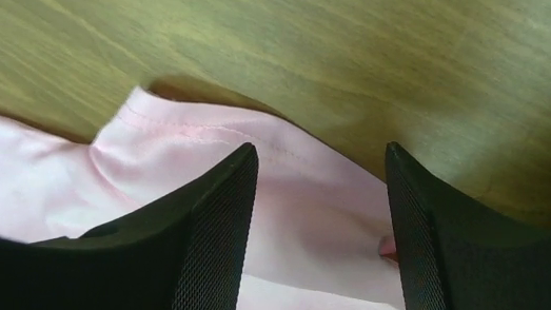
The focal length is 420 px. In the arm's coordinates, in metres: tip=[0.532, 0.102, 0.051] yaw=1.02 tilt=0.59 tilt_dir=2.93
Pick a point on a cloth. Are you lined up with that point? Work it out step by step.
Cloth: pixel (317, 287)
Where the gripper would land: (338, 118)
Error right in the image ≈ -0.011 m
Error up in the image ≈ -0.093 m
Image right, in the arm's axes = (cos(yaw), sin(yaw)) = (cos(1.02), sin(1.02)) = (0.523, 0.852)
Image up, in the arm's axes = (-sin(yaw), cos(yaw)) = (-0.852, 0.523)
Move = error right · image right + error up · image up = -0.011 · (0.523, 0.852) + (-0.093) · (-0.852, 0.523) = (0.073, -0.058) m
New position = tip + move = (0.532, 0.102) + (0.073, -0.058) = (0.605, 0.044) m
Distance to move = √(0.073² + (-0.058)²) = 0.093 m
Lined up (within 0.02 m)? 0.093 ≥ 0.02, so no
